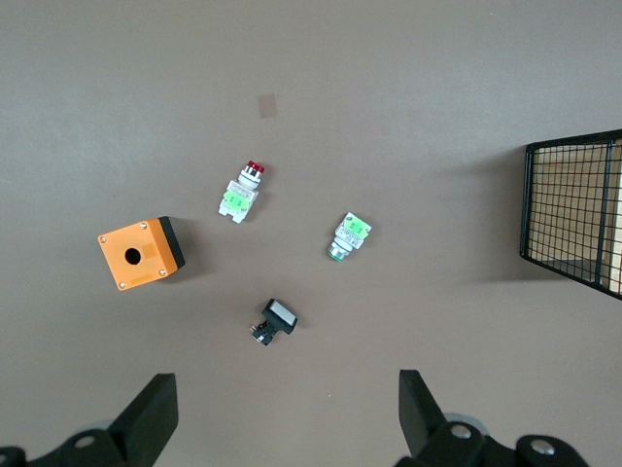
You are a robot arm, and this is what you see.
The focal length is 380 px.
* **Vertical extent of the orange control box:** 6 centimeters
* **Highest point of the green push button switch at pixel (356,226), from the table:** 3 centimeters
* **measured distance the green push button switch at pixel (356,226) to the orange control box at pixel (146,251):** 27 centimeters
